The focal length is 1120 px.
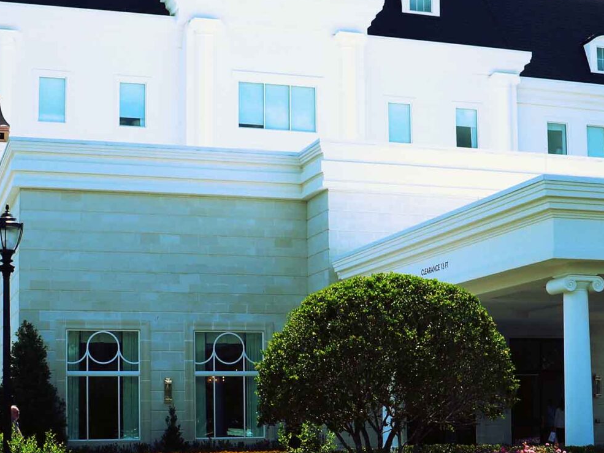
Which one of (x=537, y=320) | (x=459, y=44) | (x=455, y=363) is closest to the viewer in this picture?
(x=455, y=363)

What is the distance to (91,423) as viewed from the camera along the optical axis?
100 ft

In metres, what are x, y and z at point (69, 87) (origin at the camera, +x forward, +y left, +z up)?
(39.46, 7.79, 4.61)

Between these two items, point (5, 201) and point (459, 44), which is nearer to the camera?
point (5, 201)

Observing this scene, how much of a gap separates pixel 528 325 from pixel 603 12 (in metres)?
21.4

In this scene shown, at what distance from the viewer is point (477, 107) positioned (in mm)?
42889

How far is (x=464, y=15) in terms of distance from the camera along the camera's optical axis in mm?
43826

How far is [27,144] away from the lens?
30.2 metres

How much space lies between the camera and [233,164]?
31.8 metres

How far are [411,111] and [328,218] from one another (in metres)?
12.1

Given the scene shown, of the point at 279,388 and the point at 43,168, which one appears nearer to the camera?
the point at 279,388

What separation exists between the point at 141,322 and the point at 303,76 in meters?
12.4

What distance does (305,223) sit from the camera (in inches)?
1281

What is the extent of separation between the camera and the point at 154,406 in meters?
30.7

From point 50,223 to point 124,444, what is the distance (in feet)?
20.4

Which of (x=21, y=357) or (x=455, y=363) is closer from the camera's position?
(x=455, y=363)

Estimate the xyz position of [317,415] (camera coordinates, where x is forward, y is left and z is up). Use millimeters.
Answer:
(21026, -298, -3579)

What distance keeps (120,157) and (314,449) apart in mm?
12412

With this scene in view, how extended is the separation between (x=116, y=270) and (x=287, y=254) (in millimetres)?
4754

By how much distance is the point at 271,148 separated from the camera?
39.3 meters

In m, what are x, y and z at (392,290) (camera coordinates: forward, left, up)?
(21.07, -1.70, -1.20)

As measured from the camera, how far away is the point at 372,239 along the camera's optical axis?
102 feet

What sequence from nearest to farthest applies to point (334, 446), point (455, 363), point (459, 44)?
point (455, 363) < point (334, 446) < point (459, 44)
